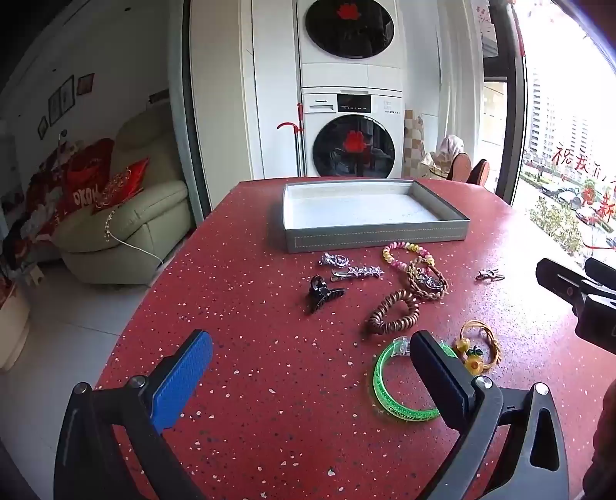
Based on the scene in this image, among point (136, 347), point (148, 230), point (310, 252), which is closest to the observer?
point (136, 347)

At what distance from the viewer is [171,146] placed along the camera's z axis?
3.678 feet

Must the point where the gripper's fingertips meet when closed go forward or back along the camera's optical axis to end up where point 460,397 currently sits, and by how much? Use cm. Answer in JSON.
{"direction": "back", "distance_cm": 7.1}

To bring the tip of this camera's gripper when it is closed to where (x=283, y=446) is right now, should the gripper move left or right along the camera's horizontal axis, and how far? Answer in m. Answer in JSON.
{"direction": "left", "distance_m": 0.019}

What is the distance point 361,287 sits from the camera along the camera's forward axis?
25.8 cm

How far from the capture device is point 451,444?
4.36 inches

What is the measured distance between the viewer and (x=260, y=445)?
127mm

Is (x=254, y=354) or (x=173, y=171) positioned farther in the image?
(x=173, y=171)

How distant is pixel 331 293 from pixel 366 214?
0.212 meters

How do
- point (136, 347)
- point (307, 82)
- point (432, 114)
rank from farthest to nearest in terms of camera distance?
point (432, 114) → point (307, 82) → point (136, 347)

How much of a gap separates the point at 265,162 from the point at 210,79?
0.635m

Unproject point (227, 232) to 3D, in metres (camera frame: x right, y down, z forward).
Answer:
(-0.143, -0.053, 0.389)

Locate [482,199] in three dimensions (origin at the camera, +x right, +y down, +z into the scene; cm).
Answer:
(44.9, -16.6, 48.9)

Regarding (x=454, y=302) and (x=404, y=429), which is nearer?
(x=404, y=429)

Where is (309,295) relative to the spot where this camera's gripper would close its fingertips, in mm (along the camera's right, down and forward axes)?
(-1, -1, 122)

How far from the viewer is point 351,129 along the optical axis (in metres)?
1.191

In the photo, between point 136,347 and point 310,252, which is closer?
point 136,347

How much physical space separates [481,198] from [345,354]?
582 mm

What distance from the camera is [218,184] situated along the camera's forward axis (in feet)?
3.655

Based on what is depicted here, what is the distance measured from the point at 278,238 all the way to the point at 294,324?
16.8 cm

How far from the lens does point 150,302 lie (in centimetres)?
24.9

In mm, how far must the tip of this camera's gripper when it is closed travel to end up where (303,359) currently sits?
74

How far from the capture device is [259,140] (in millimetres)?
1261

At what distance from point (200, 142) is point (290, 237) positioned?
3.368 ft

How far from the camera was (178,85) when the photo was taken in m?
0.783

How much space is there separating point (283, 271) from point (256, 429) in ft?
0.612

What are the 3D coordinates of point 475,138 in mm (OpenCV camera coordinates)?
(903, -684, 938)
